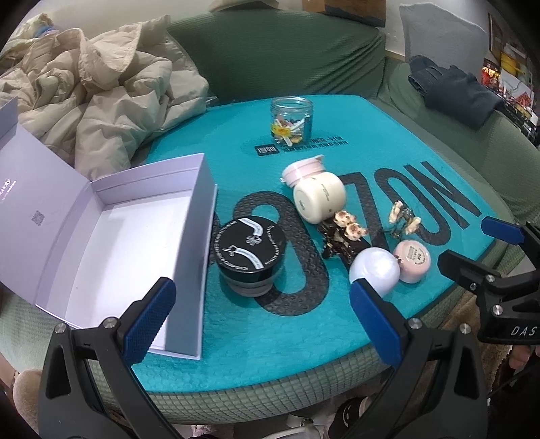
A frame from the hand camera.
Taking depth into account, what's the distance between pixel column 254, row 178 and the black-lidded jar near column 250, row 254? 160 mm.
Between the green sofa near column 287, row 54 and the pink round case near column 413, row 260, which is further from where the shot was taken? The green sofa.
Give the depth of the black-lidded jar near column 250, row 254 relative to the camera. 170 mm.
Find which of the white round case near column 375, row 270 and pixel column 93, row 183 lies farther from the camera. Pixel column 93, row 183.
Which of these is closer to the viewer: the teal mailer near column 371, row 142 or the pink lid near column 303, row 168? The pink lid.
How far away does the open lilac box near column 111, row 243 sit from the point where this was shot? 232 mm.
